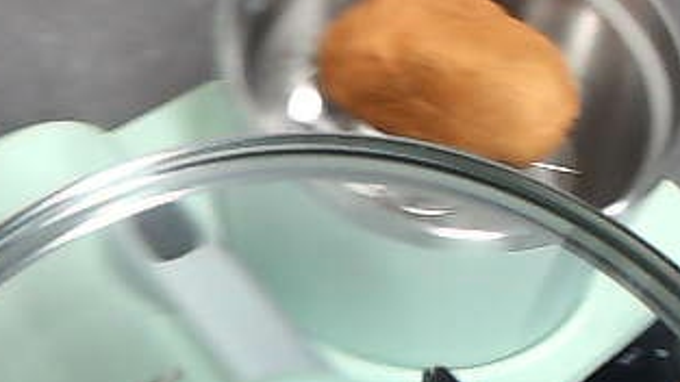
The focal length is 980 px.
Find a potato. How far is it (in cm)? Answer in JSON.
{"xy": [450, 68], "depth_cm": 32.9}
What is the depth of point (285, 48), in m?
0.352
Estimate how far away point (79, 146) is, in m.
0.358
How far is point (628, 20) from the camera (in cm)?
35.8
